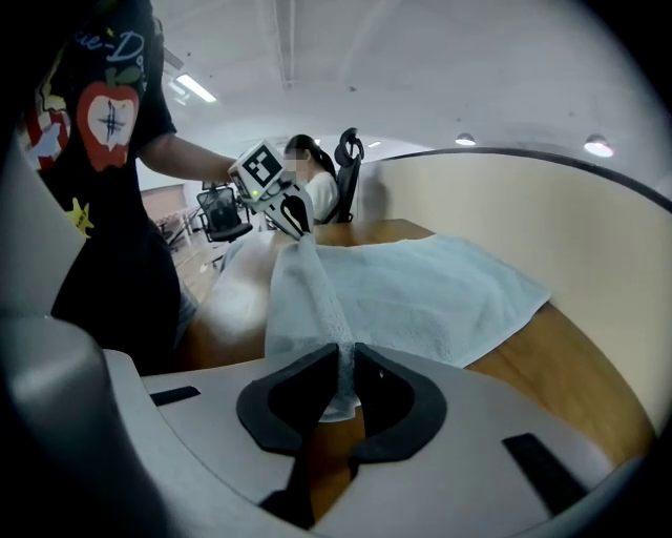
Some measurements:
[request] Check which of the point at [330, 120] and the office chair at [345, 158] is farther from the camera.
[reply] the point at [330, 120]
[request] Check which of the point at [318, 166] and the point at [324, 141] is farther from the camera.
[reply] the point at [324, 141]
[request] Check which of the point at [428, 343] and the point at [248, 144] is farther from the camera.
[reply] the point at [248, 144]
[request] Check which of the point at [289, 137] and the point at [432, 332] is farther from the camera.
[reply] the point at [289, 137]
[request] Next, the distance between the office chair at [345, 158] and the point at [428, 343].
[reply] 0.80 m
[request] Quick check: how far is the point at [289, 137] from the point at [248, 144]?
[reply] 0.99 m
[request] How far off is the point at [432, 332] from the point at [324, 141]?
[reply] 4.28 m
